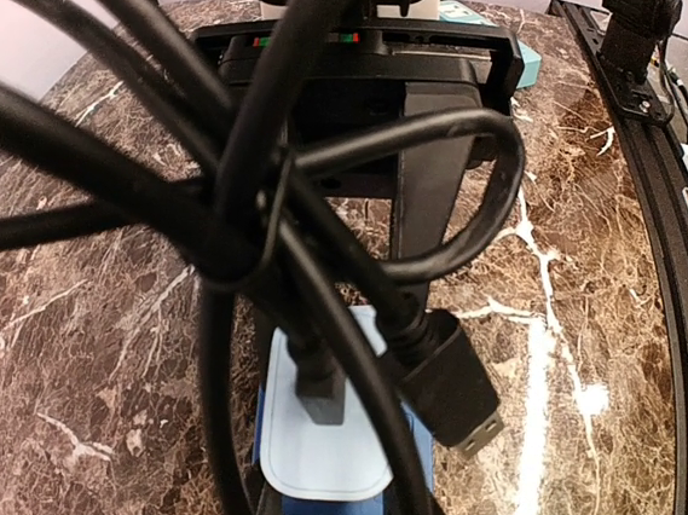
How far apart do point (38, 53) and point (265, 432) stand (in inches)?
25.90

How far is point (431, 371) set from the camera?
62 mm

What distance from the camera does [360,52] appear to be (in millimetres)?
99

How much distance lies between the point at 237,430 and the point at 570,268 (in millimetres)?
237

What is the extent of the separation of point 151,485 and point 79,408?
7.4 centimetres

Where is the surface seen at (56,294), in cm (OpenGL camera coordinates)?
(-22.1, -2.9, -26.5)

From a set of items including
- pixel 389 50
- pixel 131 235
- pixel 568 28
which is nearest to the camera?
pixel 389 50

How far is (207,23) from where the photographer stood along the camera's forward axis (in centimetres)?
49.7

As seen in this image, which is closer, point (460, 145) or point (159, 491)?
point (460, 145)

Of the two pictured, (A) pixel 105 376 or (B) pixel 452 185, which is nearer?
(B) pixel 452 185

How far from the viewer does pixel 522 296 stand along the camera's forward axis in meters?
0.250

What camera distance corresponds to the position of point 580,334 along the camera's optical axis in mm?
232

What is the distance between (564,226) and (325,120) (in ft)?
0.778

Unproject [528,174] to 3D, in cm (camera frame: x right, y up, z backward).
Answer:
(14.9, 6.6, -30.7)

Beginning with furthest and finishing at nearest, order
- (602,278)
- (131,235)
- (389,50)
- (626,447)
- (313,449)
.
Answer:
(131,235), (602,278), (626,447), (389,50), (313,449)

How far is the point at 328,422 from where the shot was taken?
8.1cm

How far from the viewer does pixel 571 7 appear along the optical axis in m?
0.505

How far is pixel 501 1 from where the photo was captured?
0.553m

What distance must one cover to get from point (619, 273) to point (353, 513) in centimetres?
26.0

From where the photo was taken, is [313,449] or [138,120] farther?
[138,120]

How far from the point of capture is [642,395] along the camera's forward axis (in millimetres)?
205

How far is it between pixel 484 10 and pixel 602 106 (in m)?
0.234

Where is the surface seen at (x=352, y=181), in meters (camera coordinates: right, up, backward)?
(0.003, 0.026, -0.142)
